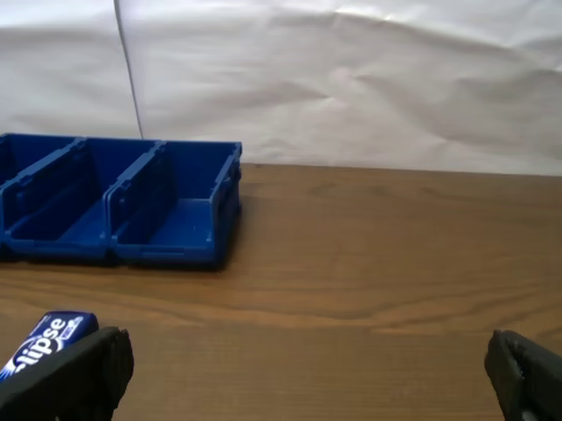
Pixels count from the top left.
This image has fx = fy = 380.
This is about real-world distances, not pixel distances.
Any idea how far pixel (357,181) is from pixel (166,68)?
The distance is about 31.4 cm.
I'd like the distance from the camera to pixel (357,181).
Close to 56.1 cm.
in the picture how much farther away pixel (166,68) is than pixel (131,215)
15.9 cm, approximately.
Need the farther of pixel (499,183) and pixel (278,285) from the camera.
The more distant is pixel (499,183).
